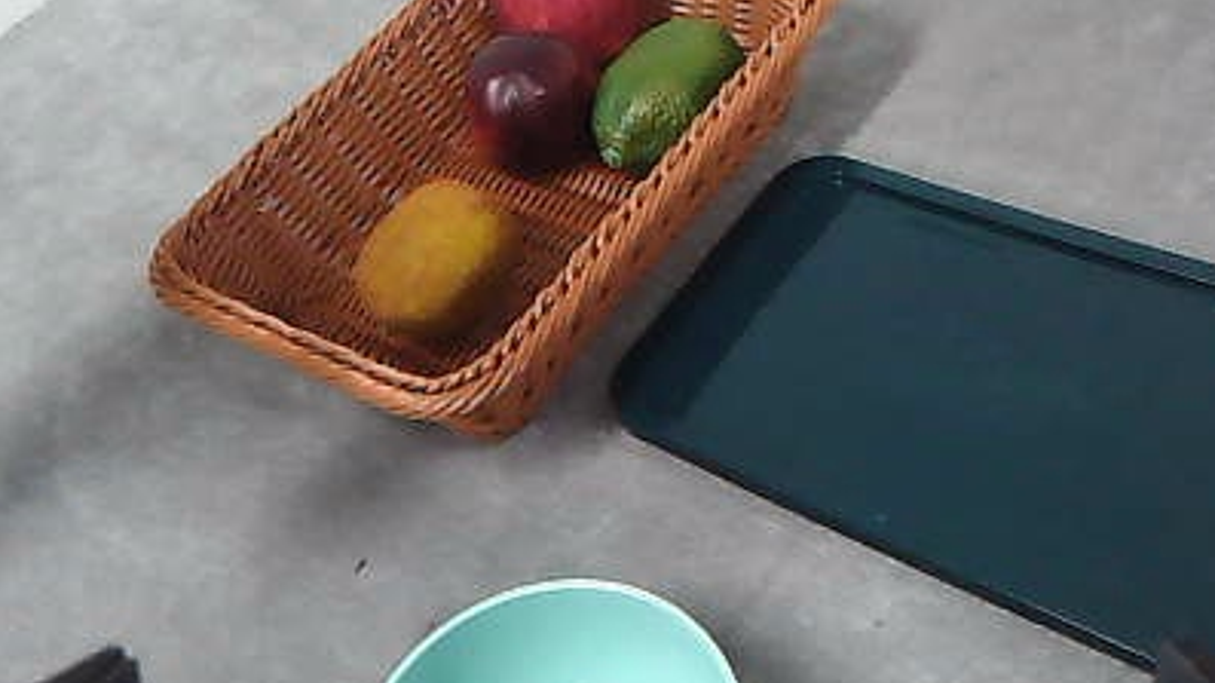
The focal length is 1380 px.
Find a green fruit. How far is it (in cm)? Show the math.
Pixel: (665, 78)
Edges: (600, 154), (710, 23)
Span in pixels = sqrt((710 - 600)**2 + (154 - 23)**2) = 171 px
Actual span ~ 7.3 cm
Depth = focal length * actual span / span in pixels = 1380 * 7.3 / 171 = 58.9 cm
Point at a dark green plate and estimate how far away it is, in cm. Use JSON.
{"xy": [1143, 445], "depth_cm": 47.5}
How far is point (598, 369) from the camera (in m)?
0.557
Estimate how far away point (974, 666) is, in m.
0.442
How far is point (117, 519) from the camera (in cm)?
56.1
